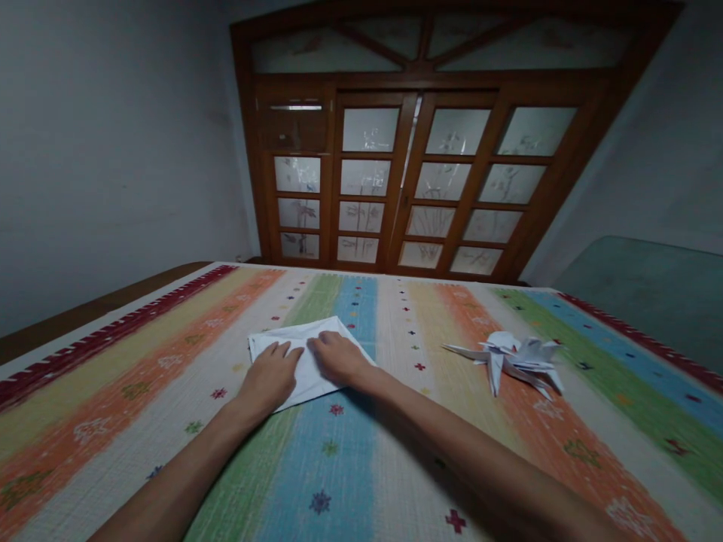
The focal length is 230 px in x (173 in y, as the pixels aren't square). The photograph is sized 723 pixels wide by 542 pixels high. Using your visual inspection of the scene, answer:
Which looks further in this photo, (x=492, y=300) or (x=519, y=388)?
(x=492, y=300)

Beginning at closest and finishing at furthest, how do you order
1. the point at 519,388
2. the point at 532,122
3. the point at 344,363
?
the point at 344,363, the point at 519,388, the point at 532,122

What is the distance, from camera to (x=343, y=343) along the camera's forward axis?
0.439m

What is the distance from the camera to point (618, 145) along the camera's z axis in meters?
1.665

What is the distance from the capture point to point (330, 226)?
2327mm

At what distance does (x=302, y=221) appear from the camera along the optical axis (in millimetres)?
2306

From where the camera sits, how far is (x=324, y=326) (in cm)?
55.5

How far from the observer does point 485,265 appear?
254.1cm

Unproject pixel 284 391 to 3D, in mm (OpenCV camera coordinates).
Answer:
(-122, 253, 358)

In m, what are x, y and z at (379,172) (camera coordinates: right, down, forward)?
(0.142, -1.116, 2.029)

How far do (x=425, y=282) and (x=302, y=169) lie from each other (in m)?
1.781

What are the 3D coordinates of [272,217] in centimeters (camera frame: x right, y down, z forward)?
(-89.7, -70.6, 227.8)

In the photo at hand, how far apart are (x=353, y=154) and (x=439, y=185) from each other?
0.787 m

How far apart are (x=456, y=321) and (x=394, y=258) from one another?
6.097ft

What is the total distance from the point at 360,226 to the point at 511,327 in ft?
6.277

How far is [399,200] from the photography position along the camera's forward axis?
7.013 ft

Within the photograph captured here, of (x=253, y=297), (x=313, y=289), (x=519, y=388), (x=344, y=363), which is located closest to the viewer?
(x=344, y=363)

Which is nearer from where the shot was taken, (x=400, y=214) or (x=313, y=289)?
(x=313, y=289)

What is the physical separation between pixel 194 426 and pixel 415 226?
2.277 meters

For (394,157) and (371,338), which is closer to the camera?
(371,338)

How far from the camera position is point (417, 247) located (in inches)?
95.12

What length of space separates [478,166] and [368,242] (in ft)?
3.976

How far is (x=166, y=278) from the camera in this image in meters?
0.781
